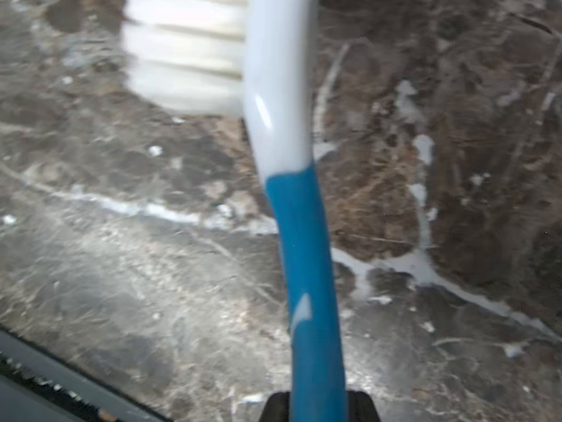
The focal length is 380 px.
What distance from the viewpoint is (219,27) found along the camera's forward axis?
80mm

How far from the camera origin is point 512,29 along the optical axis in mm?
157

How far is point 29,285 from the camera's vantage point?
0.596ft

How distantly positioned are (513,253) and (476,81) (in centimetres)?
7.4

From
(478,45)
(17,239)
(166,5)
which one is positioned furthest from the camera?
(17,239)

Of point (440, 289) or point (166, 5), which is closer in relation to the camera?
point (166, 5)

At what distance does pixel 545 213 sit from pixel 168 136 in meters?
0.17

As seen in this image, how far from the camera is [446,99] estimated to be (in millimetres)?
162

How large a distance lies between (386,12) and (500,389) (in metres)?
0.17

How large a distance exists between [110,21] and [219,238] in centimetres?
9.9

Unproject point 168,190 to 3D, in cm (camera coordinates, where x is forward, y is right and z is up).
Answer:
(17.3, -4.9, 0.9)

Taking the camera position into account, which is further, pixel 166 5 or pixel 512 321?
pixel 512 321

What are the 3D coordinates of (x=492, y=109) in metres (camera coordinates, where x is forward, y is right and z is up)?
(0.161, 0.095, 0.042)

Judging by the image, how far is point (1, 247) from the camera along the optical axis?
0.593ft

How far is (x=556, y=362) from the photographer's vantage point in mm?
170

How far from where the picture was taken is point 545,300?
0.549ft

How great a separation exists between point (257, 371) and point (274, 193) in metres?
0.13

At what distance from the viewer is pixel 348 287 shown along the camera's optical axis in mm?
172

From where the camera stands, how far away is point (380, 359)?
0.573 ft

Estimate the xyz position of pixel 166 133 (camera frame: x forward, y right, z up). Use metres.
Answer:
(0.171, -0.049, 0.032)

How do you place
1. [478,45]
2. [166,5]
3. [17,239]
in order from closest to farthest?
1. [166,5]
2. [478,45]
3. [17,239]

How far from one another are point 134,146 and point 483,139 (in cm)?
15.5
